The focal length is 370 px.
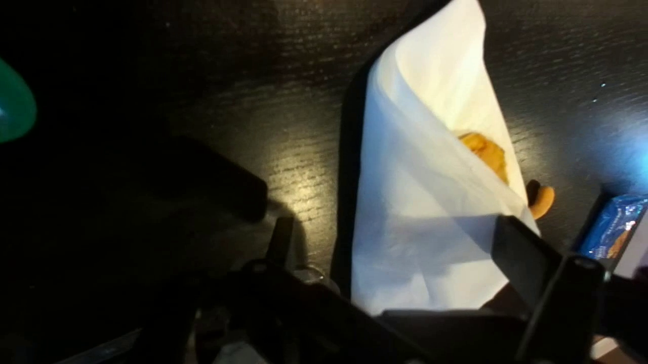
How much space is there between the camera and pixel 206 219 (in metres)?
0.156

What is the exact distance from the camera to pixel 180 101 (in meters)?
0.129

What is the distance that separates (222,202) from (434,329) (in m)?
0.099

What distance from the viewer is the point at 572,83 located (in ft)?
0.729

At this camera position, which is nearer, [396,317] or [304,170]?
[396,317]

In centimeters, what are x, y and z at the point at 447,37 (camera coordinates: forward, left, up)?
(15.8, -5.1, 6.2)

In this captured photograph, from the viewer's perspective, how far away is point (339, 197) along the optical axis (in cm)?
18.3

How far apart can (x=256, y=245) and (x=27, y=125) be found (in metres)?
0.099

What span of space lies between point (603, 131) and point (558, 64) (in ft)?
0.299

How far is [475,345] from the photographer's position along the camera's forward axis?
8.5cm

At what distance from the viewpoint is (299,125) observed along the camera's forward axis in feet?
0.506

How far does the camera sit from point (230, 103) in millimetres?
137

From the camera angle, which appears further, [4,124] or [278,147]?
[278,147]

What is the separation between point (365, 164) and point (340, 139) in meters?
0.016

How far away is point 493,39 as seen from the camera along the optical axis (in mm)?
179

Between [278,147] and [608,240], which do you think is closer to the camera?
[278,147]

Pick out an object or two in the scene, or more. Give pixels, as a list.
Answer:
- napkin [414, 201]
- pastry [489, 154]

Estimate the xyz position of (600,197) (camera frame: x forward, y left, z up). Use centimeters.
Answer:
(30.9, -22.8, -1.2)
